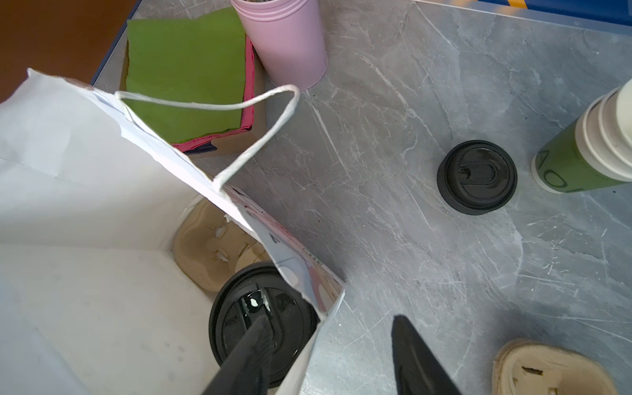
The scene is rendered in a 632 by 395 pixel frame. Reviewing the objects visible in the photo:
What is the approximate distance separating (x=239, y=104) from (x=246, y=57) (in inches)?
3.25

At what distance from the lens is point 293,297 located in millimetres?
213

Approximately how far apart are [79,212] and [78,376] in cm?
12.0

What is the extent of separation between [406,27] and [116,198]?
18.15 inches

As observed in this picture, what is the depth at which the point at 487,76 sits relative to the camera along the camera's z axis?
0.382 metres

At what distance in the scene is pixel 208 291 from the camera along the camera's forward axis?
347 millimetres

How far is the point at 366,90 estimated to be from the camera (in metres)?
0.409

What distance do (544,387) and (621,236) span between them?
20.2 centimetres

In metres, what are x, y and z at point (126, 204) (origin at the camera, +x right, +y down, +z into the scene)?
(-0.178, 0.005, 0.262)

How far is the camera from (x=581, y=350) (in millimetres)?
301

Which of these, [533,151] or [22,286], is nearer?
[22,286]

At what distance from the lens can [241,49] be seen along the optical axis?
39.1cm

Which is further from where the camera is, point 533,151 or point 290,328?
point 533,151

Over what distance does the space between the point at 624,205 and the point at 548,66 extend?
20.8 centimetres

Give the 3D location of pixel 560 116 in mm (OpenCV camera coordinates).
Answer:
(352, -109, 353)

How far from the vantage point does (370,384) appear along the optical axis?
13.05 inches

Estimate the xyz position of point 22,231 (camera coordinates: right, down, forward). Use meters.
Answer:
(-0.209, 0.022, 0.204)

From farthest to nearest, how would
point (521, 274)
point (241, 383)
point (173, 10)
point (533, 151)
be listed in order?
point (173, 10), point (533, 151), point (521, 274), point (241, 383)

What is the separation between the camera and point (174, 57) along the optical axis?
419 millimetres

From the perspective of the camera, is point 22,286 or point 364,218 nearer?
point 22,286

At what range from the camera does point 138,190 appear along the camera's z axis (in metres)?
0.263

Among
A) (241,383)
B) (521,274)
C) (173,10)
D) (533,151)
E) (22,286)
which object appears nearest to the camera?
(241,383)

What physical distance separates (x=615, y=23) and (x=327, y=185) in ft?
1.743
